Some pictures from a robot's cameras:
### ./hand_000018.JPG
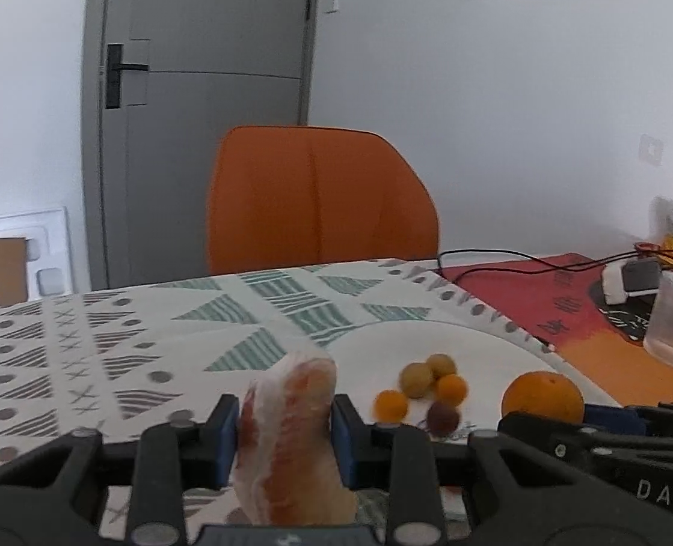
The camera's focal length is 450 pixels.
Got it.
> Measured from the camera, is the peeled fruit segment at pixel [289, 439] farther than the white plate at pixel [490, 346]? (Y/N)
N
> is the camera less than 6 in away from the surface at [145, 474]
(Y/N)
Y
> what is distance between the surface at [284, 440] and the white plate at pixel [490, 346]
It comes to 11 in.
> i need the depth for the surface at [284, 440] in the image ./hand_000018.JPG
About 5 in from the camera.
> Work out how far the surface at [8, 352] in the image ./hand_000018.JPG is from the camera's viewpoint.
Around 12 in.
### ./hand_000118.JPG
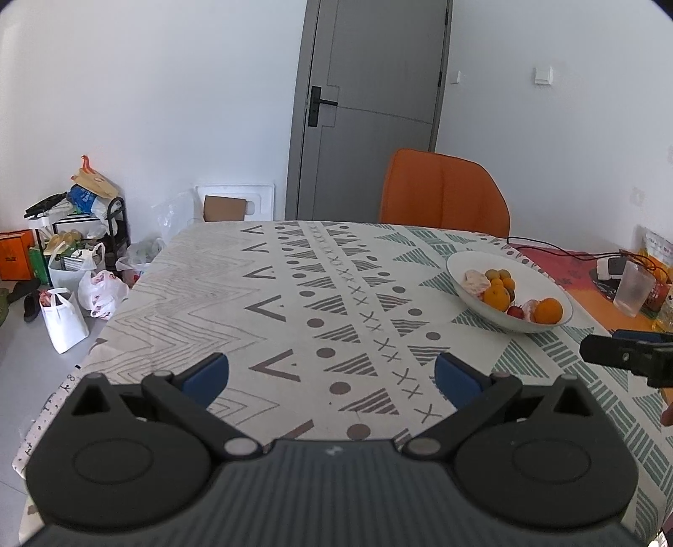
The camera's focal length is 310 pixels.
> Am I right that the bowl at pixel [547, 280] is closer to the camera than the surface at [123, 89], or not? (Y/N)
Y
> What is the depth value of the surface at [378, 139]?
Its depth is about 66 in.
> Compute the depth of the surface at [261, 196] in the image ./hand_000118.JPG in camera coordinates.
Estimated at 66 in.
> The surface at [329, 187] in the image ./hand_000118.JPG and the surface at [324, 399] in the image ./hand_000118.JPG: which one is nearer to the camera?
The surface at [324, 399] in the image ./hand_000118.JPG is in front.
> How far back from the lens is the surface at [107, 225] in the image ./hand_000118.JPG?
Roughly 53 in from the viewpoint.
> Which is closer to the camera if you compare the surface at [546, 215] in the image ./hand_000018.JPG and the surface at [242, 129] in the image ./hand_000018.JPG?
Closer: the surface at [242, 129] in the image ./hand_000018.JPG
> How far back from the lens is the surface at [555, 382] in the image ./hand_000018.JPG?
The surface at [555, 382] in the image ./hand_000018.JPG sits about 7 in away.
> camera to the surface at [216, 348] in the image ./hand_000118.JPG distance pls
Looks like 11 in.
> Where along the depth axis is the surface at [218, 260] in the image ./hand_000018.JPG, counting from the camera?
Close to 26 in.
